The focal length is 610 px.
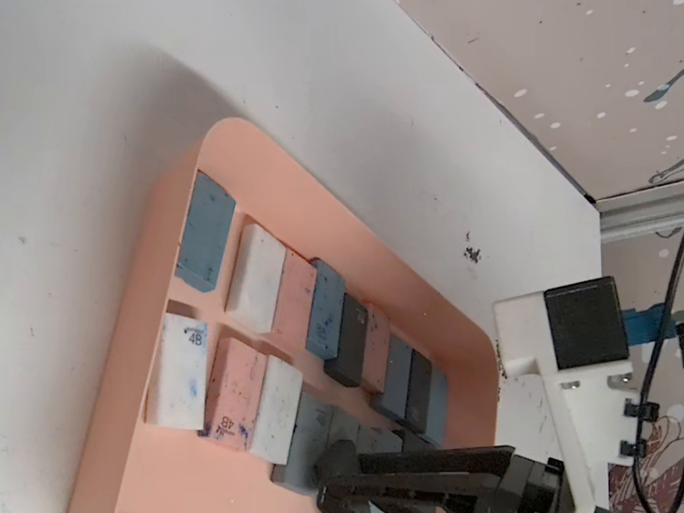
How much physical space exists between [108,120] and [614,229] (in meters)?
0.749

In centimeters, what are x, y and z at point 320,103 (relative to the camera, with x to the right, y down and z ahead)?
(-1.7, -8.1, 37.8)

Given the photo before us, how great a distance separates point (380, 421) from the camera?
36.7 centimetres

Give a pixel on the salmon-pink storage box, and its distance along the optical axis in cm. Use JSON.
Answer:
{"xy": [99, 486], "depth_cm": 19.6}

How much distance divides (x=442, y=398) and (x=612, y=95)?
377mm

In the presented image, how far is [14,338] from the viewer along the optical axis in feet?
0.660

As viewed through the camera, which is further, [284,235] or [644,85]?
[644,85]

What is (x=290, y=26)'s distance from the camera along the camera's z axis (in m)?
0.368

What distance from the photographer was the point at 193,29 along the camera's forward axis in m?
0.303

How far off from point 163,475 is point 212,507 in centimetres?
3.1

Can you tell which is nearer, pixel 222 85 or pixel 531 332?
pixel 531 332

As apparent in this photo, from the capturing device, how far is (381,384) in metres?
0.364

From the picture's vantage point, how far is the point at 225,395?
26.1 centimetres

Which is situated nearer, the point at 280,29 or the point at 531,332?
the point at 531,332

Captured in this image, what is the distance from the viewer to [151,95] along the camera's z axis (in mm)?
274

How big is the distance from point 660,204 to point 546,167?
9.22 inches

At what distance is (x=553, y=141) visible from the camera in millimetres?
730

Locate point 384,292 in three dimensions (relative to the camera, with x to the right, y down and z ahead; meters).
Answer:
(0.022, 0.022, 0.369)
